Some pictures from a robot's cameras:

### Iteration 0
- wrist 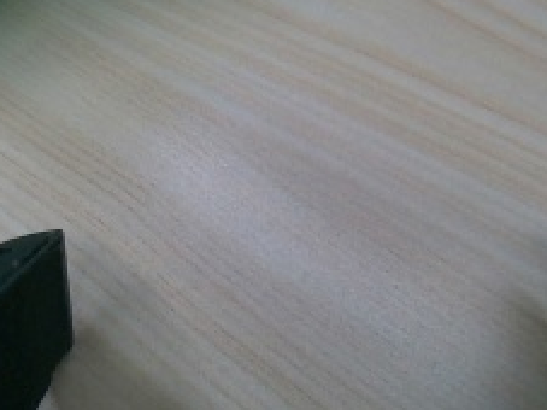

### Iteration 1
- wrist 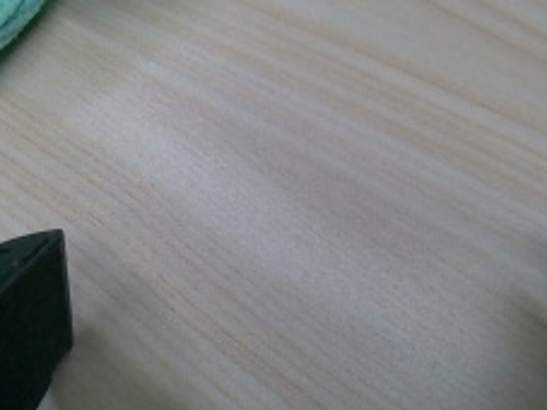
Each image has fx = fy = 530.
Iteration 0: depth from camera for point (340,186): 4.5 inches.
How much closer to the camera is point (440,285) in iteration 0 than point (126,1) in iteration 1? 1.4 inches.
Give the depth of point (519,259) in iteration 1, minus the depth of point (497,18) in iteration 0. -1.3 inches.
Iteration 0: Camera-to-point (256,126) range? 4.8 inches.
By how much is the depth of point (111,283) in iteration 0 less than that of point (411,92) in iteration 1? 0.9 inches.
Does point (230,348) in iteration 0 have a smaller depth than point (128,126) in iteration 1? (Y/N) Y.
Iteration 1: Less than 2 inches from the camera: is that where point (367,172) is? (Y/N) N.
